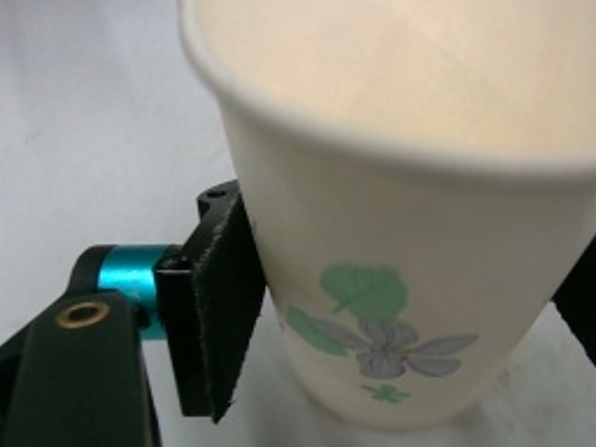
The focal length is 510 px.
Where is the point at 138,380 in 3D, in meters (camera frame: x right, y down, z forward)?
(-0.018, 0.018, 0.059)

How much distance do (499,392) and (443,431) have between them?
0.016 metres

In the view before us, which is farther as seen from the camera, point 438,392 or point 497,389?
point 497,389

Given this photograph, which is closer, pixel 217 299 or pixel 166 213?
pixel 217 299

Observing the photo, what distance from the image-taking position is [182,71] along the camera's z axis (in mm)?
204

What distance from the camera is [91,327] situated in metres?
0.068

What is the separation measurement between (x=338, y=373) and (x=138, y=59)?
0.559 ft

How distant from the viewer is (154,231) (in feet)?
0.509

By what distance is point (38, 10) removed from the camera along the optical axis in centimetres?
24.5

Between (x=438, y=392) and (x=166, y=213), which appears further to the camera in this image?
(x=166, y=213)

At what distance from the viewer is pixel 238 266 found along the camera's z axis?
0.286 ft

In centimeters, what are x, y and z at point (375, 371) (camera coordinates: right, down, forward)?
(1.3, 2.4, 8.0)

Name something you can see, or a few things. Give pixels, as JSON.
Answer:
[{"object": "paper cup", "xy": [431, 196]}]

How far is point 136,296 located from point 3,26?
21.4 centimetres

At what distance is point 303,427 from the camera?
113mm

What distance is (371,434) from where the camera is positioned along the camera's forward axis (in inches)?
4.32

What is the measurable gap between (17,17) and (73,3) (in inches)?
0.94

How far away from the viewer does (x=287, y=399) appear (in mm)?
118
